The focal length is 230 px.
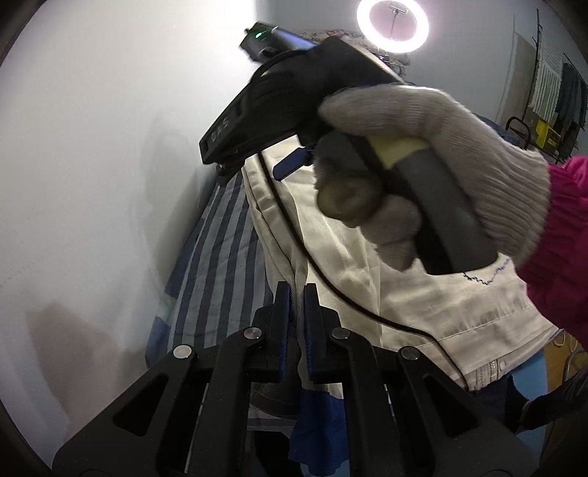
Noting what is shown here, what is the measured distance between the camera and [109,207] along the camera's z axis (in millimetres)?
140

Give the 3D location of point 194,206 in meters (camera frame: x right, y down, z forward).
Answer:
(-0.154, -0.038, 0.313)

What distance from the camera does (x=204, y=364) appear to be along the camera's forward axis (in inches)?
2.65

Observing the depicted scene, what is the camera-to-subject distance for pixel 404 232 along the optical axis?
8.8 cm

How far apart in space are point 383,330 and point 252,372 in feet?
0.500

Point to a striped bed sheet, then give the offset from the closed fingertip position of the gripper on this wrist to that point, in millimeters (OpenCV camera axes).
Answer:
[217, 257], offset (-85, -6, 102)

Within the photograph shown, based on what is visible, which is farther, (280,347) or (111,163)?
(111,163)

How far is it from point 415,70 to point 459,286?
1973mm

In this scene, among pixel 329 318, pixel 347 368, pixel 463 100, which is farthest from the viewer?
pixel 463 100

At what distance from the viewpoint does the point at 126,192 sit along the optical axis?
162mm

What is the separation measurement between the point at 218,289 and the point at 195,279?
0.108 ft

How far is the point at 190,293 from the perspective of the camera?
0.212 m

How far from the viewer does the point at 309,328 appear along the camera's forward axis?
87 millimetres

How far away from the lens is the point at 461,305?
0.604 ft

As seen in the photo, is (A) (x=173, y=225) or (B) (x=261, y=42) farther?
(A) (x=173, y=225)

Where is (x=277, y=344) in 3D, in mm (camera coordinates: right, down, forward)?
(-7, 43, 77)

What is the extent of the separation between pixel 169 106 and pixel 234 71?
1.057 ft

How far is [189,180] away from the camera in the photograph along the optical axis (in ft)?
0.962
